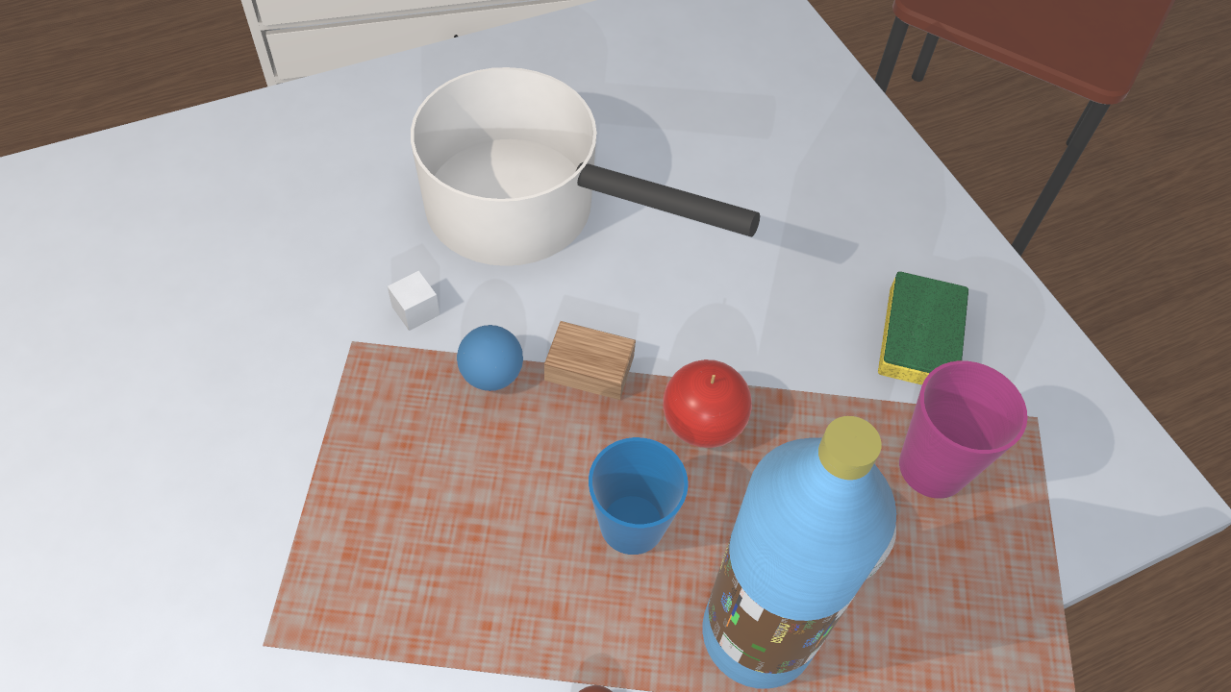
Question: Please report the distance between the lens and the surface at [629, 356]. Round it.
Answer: 91 centimetres

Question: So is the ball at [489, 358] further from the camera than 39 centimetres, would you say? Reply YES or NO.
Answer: YES

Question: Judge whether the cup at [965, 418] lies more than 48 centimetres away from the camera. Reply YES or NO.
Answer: YES

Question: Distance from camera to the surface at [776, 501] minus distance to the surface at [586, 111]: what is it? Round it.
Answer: -39 centimetres

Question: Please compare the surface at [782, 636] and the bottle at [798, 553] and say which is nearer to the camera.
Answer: the bottle at [798, 553]

